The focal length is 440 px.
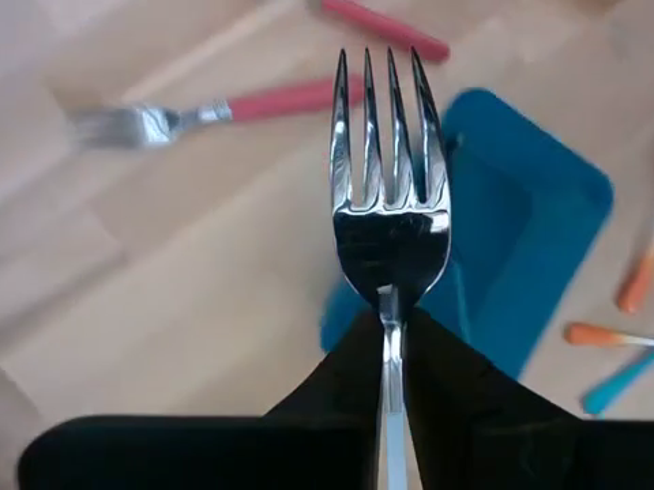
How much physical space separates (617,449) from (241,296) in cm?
28.8

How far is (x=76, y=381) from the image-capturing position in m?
0.298

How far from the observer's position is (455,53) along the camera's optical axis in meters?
0.323

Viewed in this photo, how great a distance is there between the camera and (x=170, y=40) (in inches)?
11.68

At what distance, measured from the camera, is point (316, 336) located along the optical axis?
31.7cm

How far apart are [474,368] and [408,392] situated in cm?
2.3

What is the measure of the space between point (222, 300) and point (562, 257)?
0.232m

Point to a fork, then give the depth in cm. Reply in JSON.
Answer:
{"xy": [391, 241], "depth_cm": 9.9}

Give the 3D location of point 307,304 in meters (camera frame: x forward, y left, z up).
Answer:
(0.315, 0.014, -0.042)

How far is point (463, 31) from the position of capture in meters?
0.323

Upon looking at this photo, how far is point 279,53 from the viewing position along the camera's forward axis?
306mm

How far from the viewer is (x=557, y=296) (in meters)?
0.272

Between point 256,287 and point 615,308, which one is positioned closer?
point 256,287

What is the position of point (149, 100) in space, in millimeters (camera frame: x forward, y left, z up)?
(297, 117, 96)

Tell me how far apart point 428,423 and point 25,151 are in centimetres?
31.1

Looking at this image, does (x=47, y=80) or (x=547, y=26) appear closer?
(x=47, y=80)

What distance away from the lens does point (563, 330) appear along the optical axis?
0.343m

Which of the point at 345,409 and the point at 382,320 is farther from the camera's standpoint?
the point at 382,320
